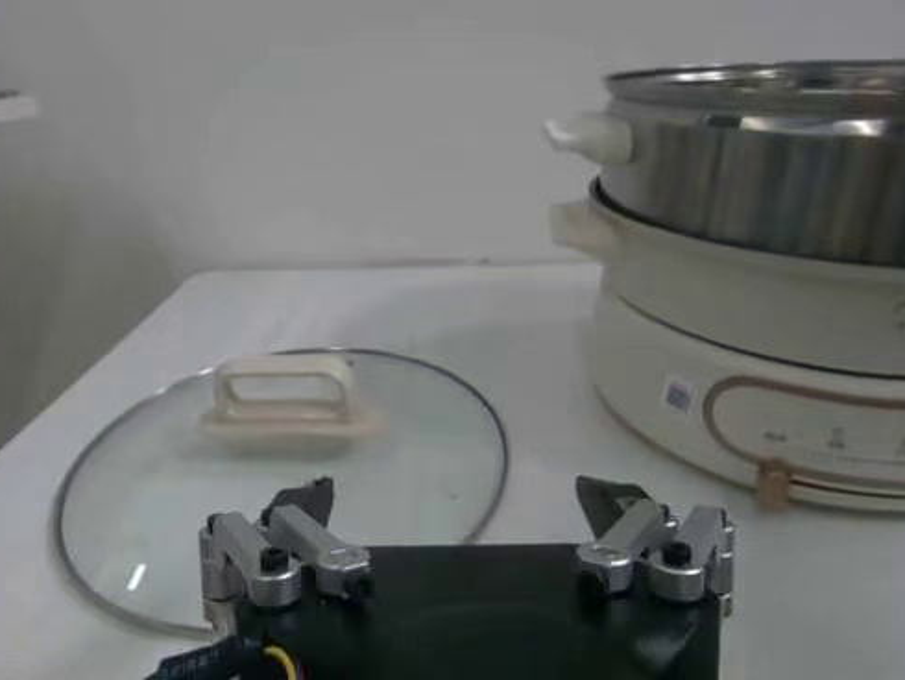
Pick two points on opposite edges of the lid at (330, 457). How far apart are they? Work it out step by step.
True size ≈ 28.3 cm
Opposite edges: (60, 552), (487, 403)
Size in the image = √((487 − 60)² + (552 − 403)²) = 452 px
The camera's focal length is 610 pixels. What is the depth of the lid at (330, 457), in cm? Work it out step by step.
Distance from the camera = focal length × true size ÷ size in the image = 610 × 28.3 ÷ 452 = 38.2 cm
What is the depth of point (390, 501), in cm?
36.0
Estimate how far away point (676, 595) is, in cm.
14.8
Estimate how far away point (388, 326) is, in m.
0.59
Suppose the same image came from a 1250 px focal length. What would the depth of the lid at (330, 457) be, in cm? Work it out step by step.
Distance from the camera = focal length × true size ÷ size in the image = 1250 × 28.3 ÷ 452 = 78.3 cm
